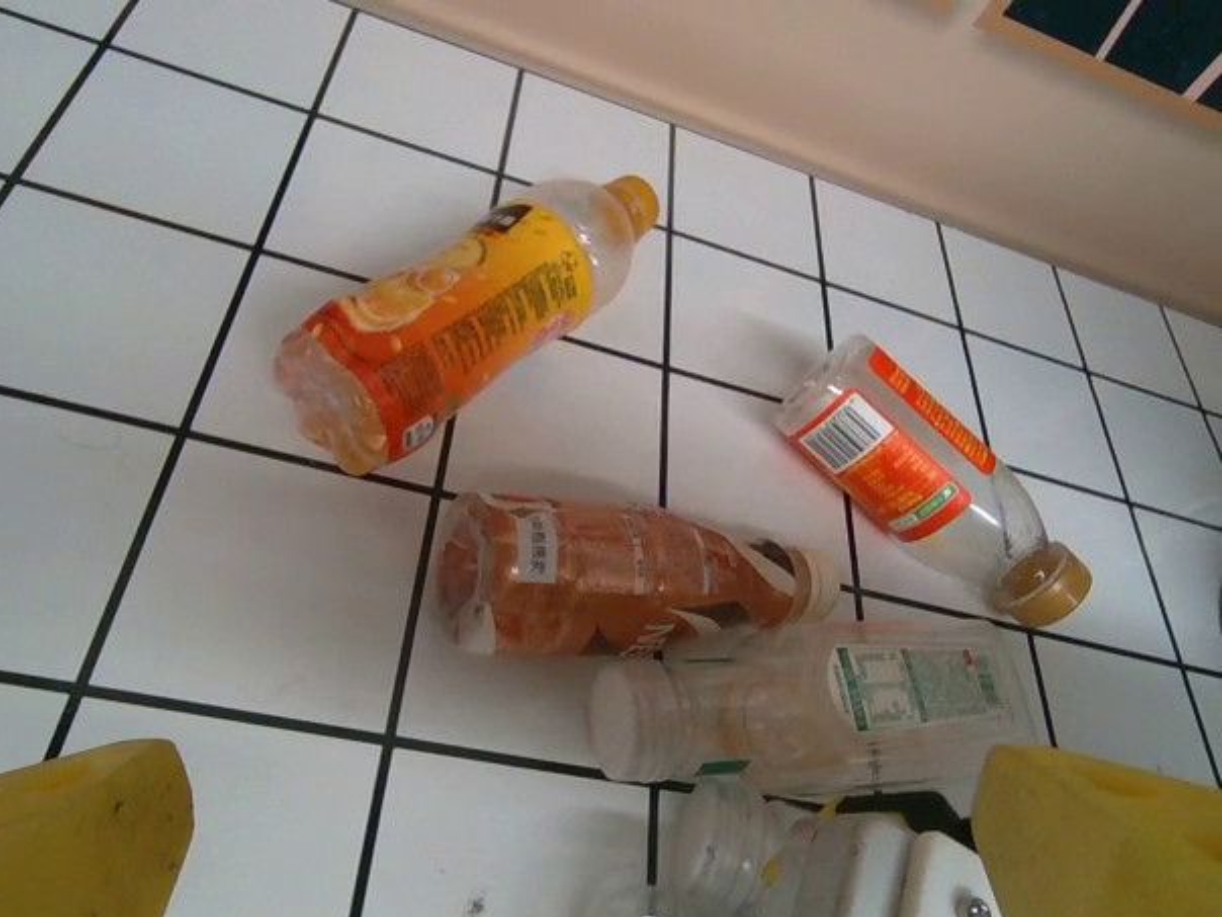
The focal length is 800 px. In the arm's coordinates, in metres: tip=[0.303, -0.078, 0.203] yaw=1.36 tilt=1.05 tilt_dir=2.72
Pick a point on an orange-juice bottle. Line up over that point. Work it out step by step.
Orange-juice bottle: at (454, 324)
Spot straight below the gripper: (367, 902)
Gap right in the picture ≈ -0.002 m
Gap up in the picture ≈ 0.187 m
Picture right, in the arm's axes = (cos(yaw), sin(yaw)) = (cos(1.36), sin(1.36)) = (0.209, 0.978)
Picture up, in the arm's axes = (-sin(yaw), cos(yaw)) = (-0.978, 0.209)
Move = gap right · picture right + gap up · picture up = -0.002 · (0.209, 0.978) + 0.187 · (-0.978, 0.209) = (-0.183, 0.037) m
New position = tip + move = (0.303, -0.078) + (-0.183, 0.037) = (0.120, -0.041) m
Distance to move = √((-0.183)² + 0.037²) = 0.187 m
Lined up to begin with (within 0.02 m)? 0.187 ≥ 0.02, so no
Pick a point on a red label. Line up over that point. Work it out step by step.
Red label: at (919, 470)
Spot straight below the gripper: (367, 902)
Gap right in the picture ≈ 0.209 m
Gap up in the picture ≈ 0.172 m
Picture right, in the arm's axes = (cos(yaw), sin(yaw)) = (cos(1.36), sin(1.36)) = (0.209, 0.978)
Picture up, in the arm's axes = (-sin(yaw), cos(yaw)) = (-0.978, 0.209)
Move = gap right · picture right + gap up · picture up = 0.209 · (0.209, 0.978) + 0.172 · (-0.978, 0.209) = (-0.125, 0.240) m
New position = tip + move = (0.303, -0.078) + (-0.125, 0.240) = (0.178, 0.162) m
Distance to move = √((-0.125)² + 0.240²) = 0.271 m
Lined up to begin with (within 0.02 m)? 0.271 ≥ 0.02, so no
